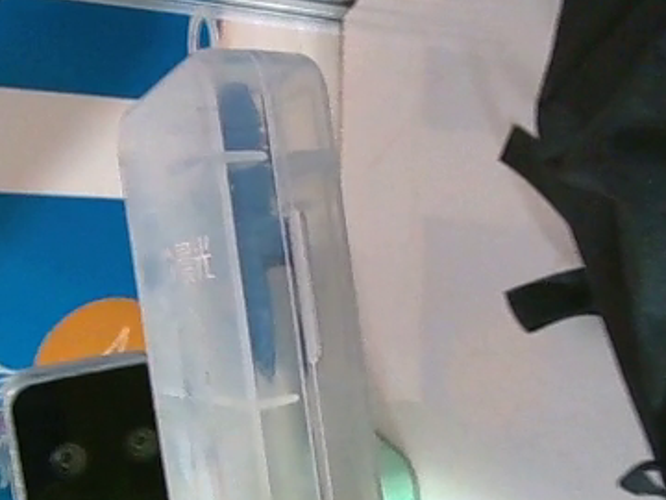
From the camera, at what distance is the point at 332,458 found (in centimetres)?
9.1

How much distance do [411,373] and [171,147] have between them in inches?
20.83

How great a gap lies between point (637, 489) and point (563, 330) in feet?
0.541

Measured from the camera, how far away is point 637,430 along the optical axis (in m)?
0.350

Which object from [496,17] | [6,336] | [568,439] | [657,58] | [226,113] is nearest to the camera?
[226,113]

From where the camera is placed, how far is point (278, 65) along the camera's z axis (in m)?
0.097

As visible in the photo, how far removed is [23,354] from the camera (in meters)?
0.739

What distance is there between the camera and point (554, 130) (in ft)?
1.034

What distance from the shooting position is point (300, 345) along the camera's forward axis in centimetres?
9.2

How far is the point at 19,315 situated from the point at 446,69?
1.599 feet

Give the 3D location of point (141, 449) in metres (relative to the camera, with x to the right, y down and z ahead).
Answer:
(-0.048, 0.050, 0.178)

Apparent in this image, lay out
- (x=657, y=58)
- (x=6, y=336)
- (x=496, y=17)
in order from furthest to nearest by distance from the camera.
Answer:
(x=6, y=336)
(x=496, y=17)
(x=657, y=58)

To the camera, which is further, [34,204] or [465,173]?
[34,204]

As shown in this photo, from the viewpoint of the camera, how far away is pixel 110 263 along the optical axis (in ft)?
2.539

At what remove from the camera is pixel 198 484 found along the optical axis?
0.108m

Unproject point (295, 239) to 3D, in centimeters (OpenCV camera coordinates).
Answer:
(-0.5, -0.1, 9.3)

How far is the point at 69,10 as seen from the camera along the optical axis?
781 millimetres

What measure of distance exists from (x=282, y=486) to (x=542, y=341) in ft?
1.209

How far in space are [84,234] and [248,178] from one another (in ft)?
2.365

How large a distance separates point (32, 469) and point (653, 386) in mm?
202

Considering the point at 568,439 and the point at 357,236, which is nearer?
the point at 568,439

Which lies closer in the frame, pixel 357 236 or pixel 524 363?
pixel 524 363

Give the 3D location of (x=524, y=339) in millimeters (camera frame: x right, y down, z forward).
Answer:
(120, 56, 450)
